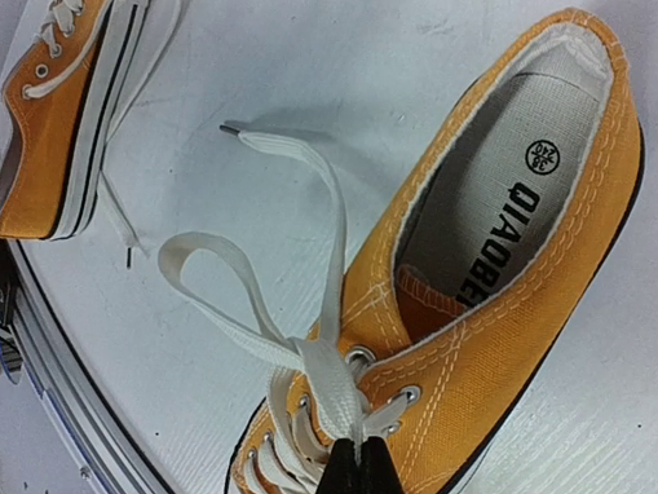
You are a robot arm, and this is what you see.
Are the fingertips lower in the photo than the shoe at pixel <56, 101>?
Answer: yes
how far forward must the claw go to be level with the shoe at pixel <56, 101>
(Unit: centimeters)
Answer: 18.6
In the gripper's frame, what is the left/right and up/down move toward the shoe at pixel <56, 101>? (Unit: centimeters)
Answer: left 20.0 and up 5.7
